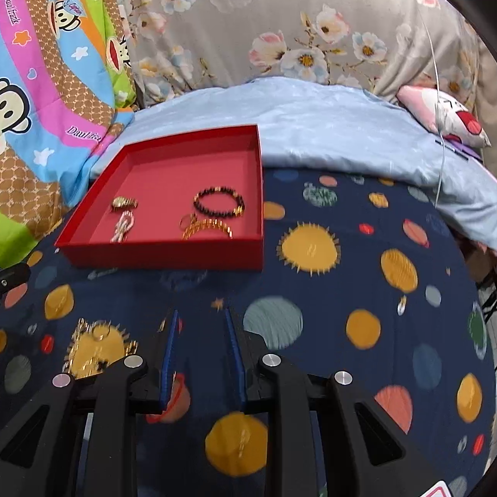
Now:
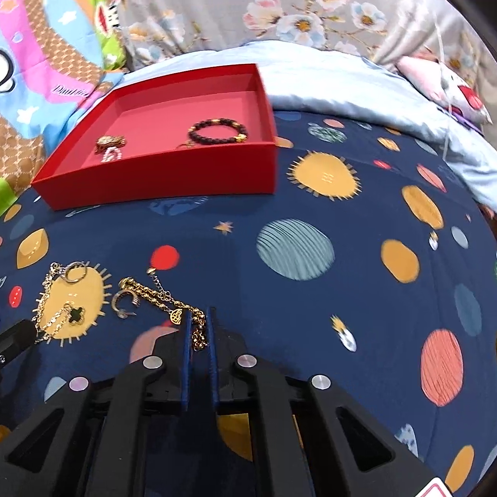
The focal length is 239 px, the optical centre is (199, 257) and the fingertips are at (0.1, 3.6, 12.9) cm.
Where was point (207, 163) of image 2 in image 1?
[207, 252]
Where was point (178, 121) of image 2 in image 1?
[184, 184]
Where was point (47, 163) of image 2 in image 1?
[68, 225]
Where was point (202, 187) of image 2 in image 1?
[203, 266]
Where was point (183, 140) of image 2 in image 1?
[188, 209]
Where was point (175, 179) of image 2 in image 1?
[180, 260]
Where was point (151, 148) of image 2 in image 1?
[160, 223]
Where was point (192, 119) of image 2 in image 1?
[197, 184]
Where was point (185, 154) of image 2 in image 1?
[188, 243]
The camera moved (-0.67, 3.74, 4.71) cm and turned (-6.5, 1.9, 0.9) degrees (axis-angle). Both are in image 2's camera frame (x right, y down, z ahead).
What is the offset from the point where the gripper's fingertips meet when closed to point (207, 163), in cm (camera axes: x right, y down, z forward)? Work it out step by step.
In image 1: (207, 252)
Lens distortion: too large to triangulate
Depth by eye ≈ 16.2 cm
Right of the camera ≈ 0.5 cm
Down from the camera ≈ -6.7 cm
Offset = (right, down, depth) − fingertips = (0.5, -6.7, 16.2) − (0.1, 3.6, 12.9) = (0.4, -10.3, 3.3) cm
Is that point where the fingertips would close? no
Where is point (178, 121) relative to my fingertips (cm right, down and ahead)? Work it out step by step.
In image 1: (184, 184)
Lens distortion: too large to triangulate
Depth by eye ≈ 27.9 cm
Right of the camera ≈ -2.8 cm
Down from the camera ≈ -18.0 cm
Offset = (right, down, depth) − fingertips = (-2.8, -18.0, 27.9) − (0.1, 3.6, 12.9) = (-2.9, -21.6, 15.0) cm
Is that point where the fingertips would close? no
